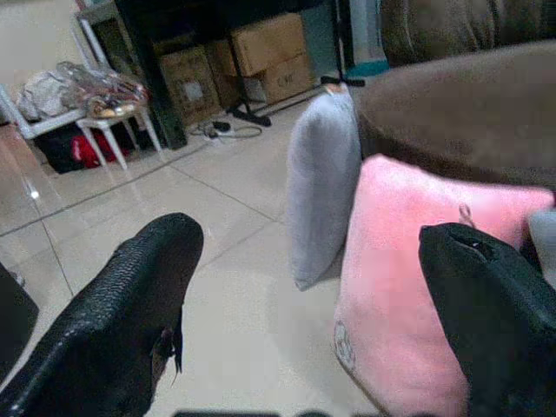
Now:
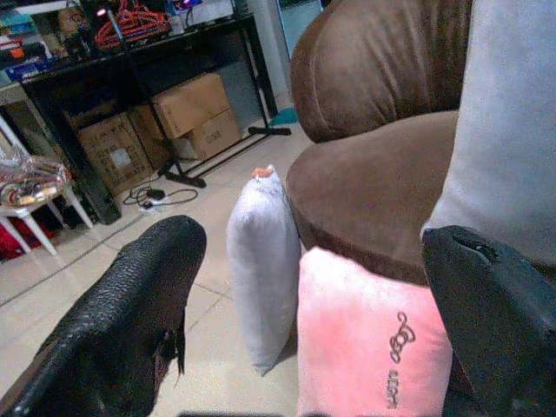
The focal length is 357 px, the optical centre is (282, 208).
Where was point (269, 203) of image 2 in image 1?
[338, 114]
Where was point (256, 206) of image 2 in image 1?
[325, 111]
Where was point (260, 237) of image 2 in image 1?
[323, 141]
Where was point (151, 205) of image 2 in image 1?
[216, 135]
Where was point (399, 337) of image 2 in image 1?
hidden
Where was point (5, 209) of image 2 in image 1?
[89, 120]
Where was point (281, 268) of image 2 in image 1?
[339, 182]
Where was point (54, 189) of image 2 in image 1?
[132, 106]
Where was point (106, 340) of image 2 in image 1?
on the gripper
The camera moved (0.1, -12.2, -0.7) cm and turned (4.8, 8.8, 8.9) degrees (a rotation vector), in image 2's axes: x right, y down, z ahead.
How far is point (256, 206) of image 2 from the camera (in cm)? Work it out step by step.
In image 1: (325, 111)
Lens distortion: small
Without the rotation = (325, 111) rotated by (-4.8, -8.8, -8.9) degrees = (257, 142)
Shift in y = 142 - 206 = -64 px
Pixels from centre = 142 - 208 = -66 px
Depth = (focal length * move down - pixels from centre * move ahead) / shift = (357 * (-12.2) - (-66) * (-0.7)) / (-64) = (-4355.4 - 46.2) / (-64) = -4401.6 / (-64) = 68.8 cm
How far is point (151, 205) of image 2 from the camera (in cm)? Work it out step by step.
In image 1: (216, 135)
Lens distortion: small
Without the rotation = (216, 135) rotated by (-4.8, -8.8, -8.9) degrees = (150, 179)
Shift in y = 179 - 205 = -26 px
Pixels from centre = 179 - 208 = -29 px
Depth = (focal length * move down - pixels from centre * move ahead) / shift = (357 * (-12.2) - (-29) * (-0.7)) / (-26) = (-4355.4 - 20.3) / (-26) = -4375.7 / (-26) = 168.3 cm
